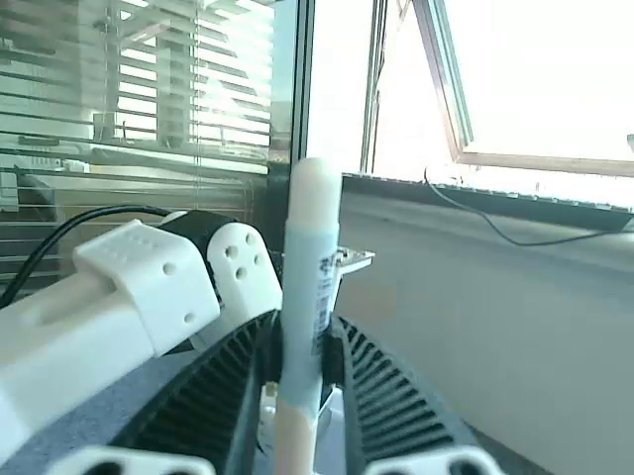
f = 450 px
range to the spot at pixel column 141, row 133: 68.8 cm
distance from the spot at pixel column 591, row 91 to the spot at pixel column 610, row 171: 14.8 cm
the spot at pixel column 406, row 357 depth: 64.6 cm
